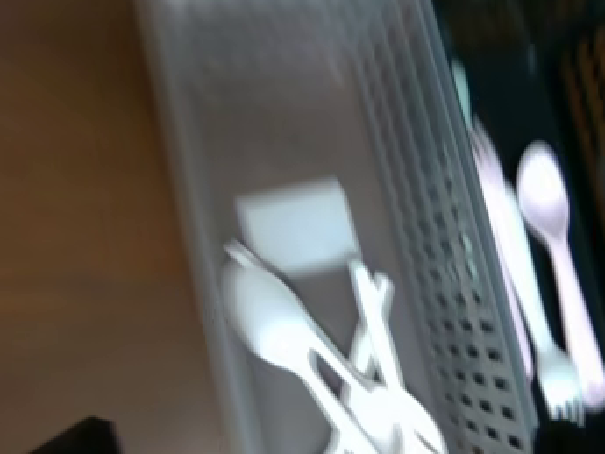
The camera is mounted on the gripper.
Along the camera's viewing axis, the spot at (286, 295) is 0.308m out.
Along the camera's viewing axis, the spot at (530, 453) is 0.242m out.
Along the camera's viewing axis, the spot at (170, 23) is 0.254m out.
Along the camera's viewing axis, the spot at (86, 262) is 0.308m out.
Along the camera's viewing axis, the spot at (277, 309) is 0.304m out.
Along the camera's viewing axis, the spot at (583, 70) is 0.329m out.
